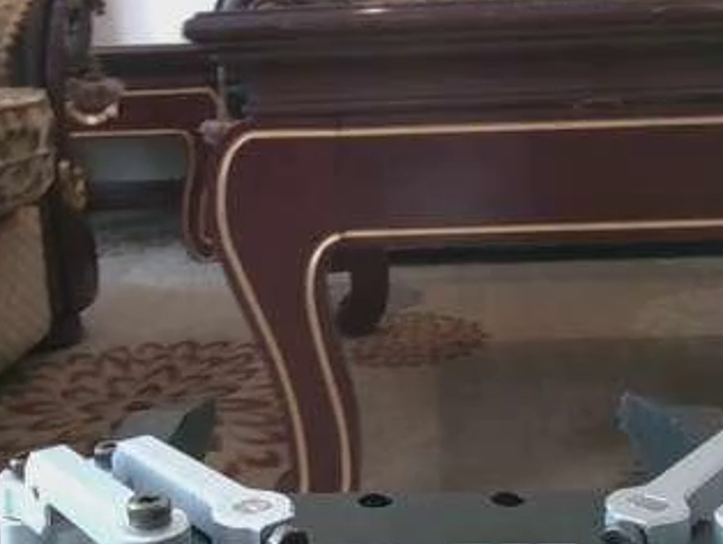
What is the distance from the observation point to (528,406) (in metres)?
1.209

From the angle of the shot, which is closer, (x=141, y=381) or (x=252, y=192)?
(x=252, y=192)

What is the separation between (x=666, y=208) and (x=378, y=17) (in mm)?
302

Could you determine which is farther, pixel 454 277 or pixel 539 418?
pixel 454 277

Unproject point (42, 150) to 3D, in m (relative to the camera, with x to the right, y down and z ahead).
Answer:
(-0.438, -0.167, 1.243)

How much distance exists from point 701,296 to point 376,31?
1.157 meters

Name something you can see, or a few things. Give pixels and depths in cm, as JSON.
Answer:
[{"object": "dark glossy wooden counter", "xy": [645, 134], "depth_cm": 77.0}]

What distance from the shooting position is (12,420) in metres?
1.240

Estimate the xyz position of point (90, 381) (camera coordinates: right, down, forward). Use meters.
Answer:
(-0.404, 0.162, 1.375)

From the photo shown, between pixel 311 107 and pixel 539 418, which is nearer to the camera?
pixel 311 107

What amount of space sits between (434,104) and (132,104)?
1397 mm

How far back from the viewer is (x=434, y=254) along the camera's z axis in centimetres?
198.8

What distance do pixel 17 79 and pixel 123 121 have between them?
732 millimetres

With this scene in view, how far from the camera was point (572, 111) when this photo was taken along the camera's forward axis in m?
0.769

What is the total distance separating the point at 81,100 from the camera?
5.384ft

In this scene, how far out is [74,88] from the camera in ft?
5.196

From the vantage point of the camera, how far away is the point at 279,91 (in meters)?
0.775

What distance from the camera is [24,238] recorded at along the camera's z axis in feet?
4.425
